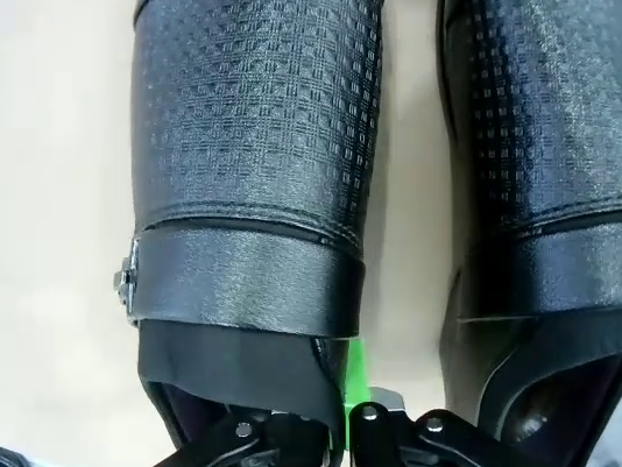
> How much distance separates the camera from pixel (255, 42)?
100 mm
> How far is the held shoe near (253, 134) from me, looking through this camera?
97 mm
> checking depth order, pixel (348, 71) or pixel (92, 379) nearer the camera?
Pixel (348, 71)
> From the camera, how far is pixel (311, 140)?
99 mm
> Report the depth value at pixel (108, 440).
278 mm
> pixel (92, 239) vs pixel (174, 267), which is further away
Pixel (92, 239)
